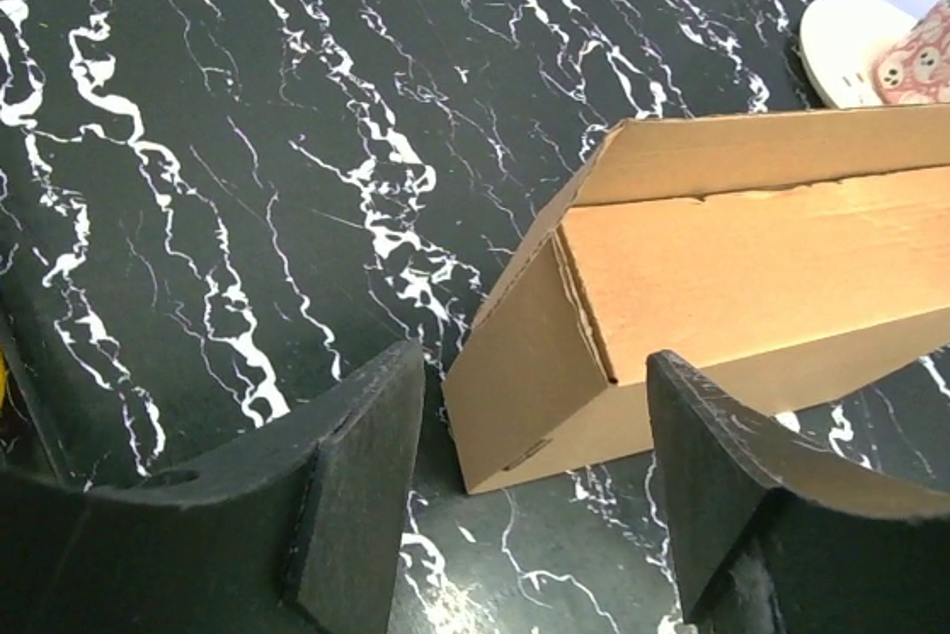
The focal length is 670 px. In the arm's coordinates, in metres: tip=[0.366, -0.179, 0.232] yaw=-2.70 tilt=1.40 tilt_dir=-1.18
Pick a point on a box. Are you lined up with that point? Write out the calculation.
Box: pixel (804, 253)
Spot straight below the gripper: (407, 529)
Offset right in the image ≈ 0.111 m
Offset up in the image ≈ 0.073 m
Image right, in the arm's axes = (cos(yaw), sin(yaw)) = (cos(-2.70), sin(-2.70)) = (-0.904, -0.427)
Image up, in the arm's axes = (-sin(yaw), cos(yaw)) = (0.427, -0.904)
Move = offset right × image right + offset up × image up = 0.111 × (-0.904, -0.427) + 0.073 × (0.427, -0.904) = (-0.069, -0.113) m
Target = tip + move = (0.366, -0.179) + (-0.069, -0.113) = (0.297, -0.292) m
Distance to move = √((-0.069)² + (-0.113)²) = 0.132 m
Lined up (within 0.02 m)? 0.132 ≥ 0.02, so no
